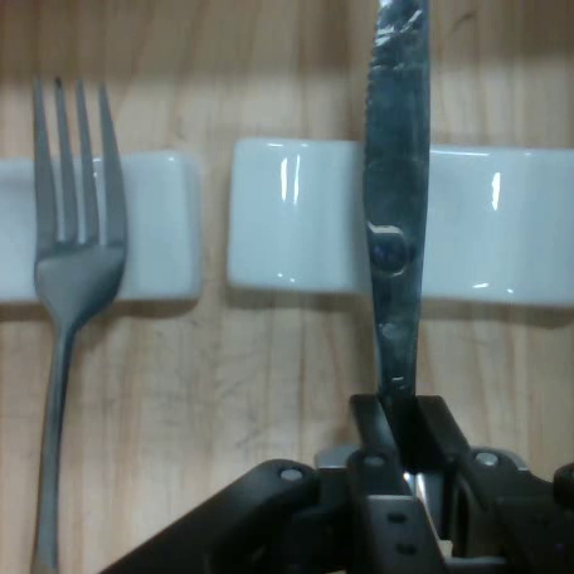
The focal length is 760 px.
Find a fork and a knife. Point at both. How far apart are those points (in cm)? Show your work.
Fork: pixel (79, 258), depth: about 23.0 cm
Knife: pixel (395, 145), depth: about 18.0 cm
Difference across the image: about 9.0 cm
Depth difference = 23.0 - 18.0 = 5.0 cm
Total distance = sqrt(difference across the image^2 + depth difference^2) = sqrt(9.0^2 + 5.0^2) = 10.3 cm
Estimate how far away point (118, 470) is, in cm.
24.7
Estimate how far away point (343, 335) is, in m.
0.241
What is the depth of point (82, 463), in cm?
24.8
